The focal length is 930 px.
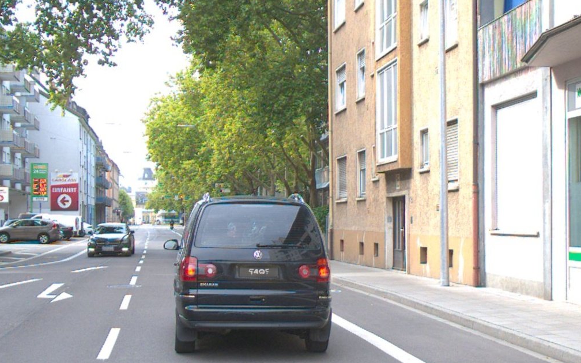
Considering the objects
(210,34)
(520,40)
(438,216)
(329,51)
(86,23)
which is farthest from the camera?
(86,23)

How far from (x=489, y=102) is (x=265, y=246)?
10.2 m

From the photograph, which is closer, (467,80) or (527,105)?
(527,105)

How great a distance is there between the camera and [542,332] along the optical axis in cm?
1154

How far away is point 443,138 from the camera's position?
62.5 ft

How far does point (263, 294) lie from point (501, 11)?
11.2m

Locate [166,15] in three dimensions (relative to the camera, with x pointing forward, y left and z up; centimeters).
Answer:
(4395, 577, 738)

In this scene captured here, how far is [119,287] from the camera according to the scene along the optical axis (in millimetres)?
20599

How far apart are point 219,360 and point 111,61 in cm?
4139

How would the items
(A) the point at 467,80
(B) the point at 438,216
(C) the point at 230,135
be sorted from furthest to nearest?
(C) the point at 230,135 → (B) the point at 438,216 → (A) the point at 467,80

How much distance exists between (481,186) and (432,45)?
4.60 meters

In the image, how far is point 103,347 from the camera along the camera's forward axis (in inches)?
431

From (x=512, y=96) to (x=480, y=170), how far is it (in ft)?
6.23

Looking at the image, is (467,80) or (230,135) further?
(230,135)

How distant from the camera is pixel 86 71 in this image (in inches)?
2118

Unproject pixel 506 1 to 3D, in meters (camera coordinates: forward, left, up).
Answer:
(18.74, -4.34, 3.44)

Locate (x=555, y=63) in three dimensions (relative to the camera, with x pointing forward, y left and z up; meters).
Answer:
(15.10, -4.30, 1.82)

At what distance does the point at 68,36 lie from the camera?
52115 mm

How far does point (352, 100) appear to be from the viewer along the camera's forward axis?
1199 inches

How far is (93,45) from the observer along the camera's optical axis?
5039 cm

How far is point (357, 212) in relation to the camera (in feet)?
98.0

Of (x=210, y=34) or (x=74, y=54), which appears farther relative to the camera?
(x=74, y=54)

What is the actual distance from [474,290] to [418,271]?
17.8ft
